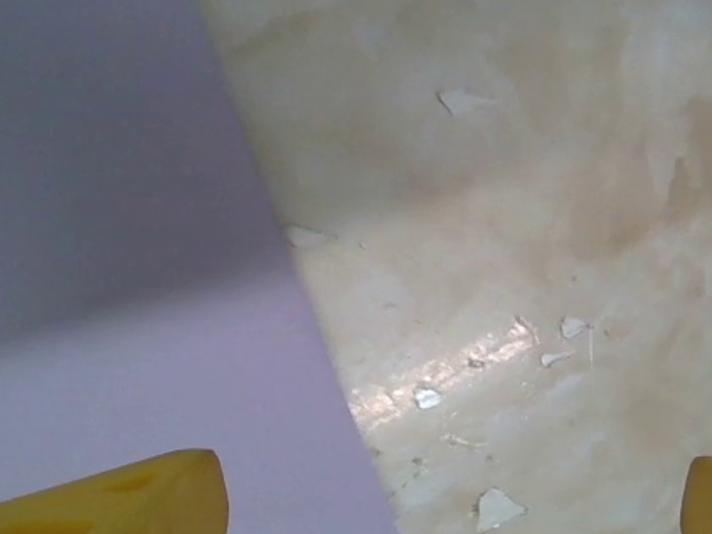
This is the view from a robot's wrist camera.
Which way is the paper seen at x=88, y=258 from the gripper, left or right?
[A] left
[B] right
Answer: A
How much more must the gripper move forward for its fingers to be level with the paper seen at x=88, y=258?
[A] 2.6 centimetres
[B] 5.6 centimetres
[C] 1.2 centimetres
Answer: B
